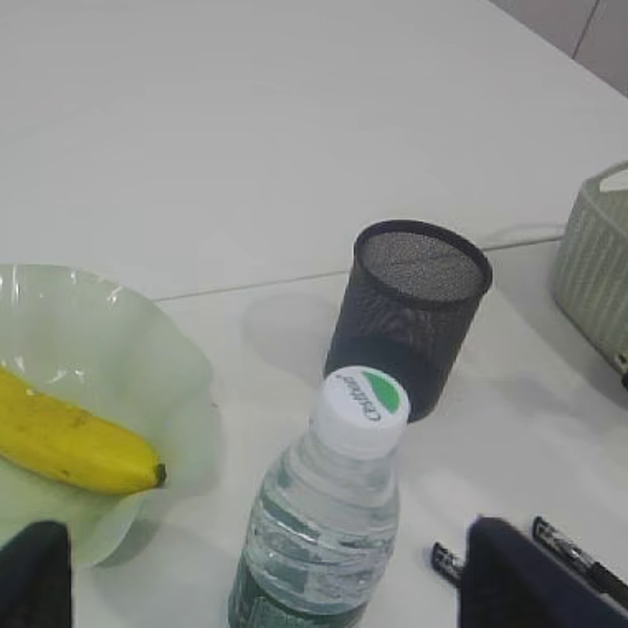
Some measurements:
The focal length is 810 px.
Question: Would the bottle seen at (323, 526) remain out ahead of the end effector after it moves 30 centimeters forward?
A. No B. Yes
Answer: A. No

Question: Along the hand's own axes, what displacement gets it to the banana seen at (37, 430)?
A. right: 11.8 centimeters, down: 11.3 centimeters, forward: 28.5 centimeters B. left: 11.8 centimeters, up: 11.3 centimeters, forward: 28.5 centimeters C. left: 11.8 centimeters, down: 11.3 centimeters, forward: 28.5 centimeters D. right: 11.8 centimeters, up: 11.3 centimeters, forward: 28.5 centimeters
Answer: C. left: 11.8 centimeters, down: 11.3 centimeters, forward: 28.5 centimeters

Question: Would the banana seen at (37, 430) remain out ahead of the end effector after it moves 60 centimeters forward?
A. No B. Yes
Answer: A. No

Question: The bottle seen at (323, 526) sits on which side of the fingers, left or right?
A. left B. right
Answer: B. right

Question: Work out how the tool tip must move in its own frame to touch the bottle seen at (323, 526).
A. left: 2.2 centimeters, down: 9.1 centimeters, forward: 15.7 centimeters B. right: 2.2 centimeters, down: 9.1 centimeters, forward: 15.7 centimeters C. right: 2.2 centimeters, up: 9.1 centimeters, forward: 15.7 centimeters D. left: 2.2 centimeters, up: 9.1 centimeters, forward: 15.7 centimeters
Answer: B. right: 2.2 centimeters, down: 9.1 centimeters, forward: 15.7 centimeters

